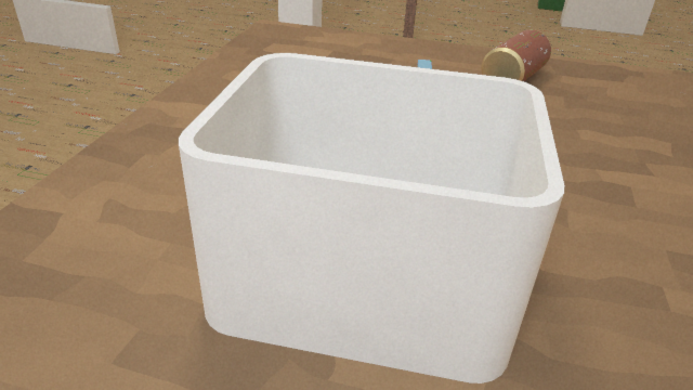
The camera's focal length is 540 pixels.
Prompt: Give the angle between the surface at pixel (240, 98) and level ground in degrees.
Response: 90

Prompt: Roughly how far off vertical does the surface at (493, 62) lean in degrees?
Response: 0

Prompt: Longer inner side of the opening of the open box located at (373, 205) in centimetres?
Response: 22.0

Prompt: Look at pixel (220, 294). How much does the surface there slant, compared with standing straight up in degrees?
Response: 0

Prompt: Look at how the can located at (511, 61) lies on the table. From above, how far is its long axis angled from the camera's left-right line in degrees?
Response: 53

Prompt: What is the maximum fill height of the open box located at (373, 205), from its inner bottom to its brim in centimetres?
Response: 14.5

